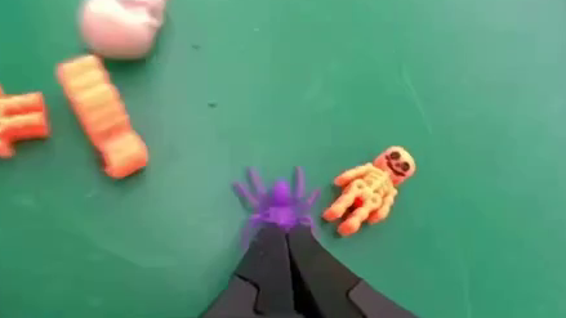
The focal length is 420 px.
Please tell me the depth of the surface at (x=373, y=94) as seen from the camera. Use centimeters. Approximately 15.9 centimeters.
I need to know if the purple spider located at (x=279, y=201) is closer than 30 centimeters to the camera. Yes.
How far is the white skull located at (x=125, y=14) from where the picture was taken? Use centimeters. It's about 12.7 centimeters away.
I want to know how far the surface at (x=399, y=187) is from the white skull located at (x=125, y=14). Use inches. About 4.2 inches, straight-line.
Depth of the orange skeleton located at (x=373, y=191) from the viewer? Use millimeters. Depth: 133 millimeters.
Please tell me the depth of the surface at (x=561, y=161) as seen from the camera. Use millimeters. About 169 millimeters from the camera.
